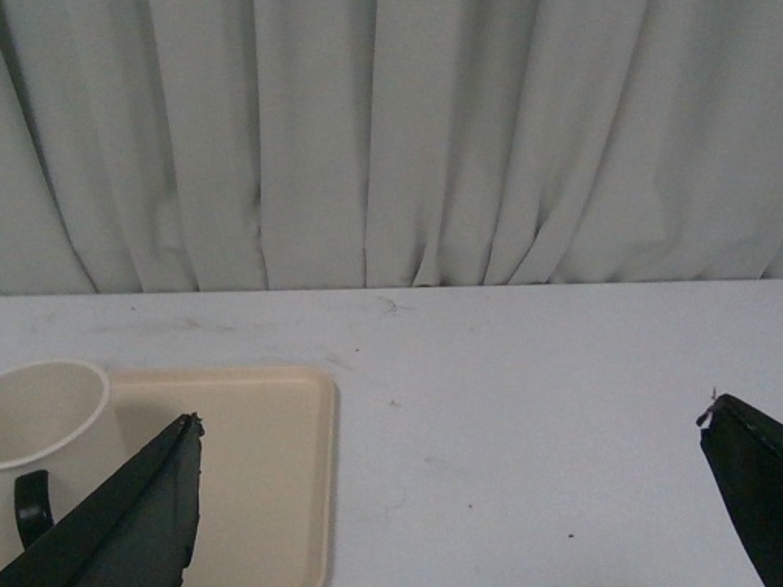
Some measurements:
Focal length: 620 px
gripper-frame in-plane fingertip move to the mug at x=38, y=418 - Left by 236 millimetres, down by 216 millimetres
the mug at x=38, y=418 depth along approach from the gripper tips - 231 millimetres
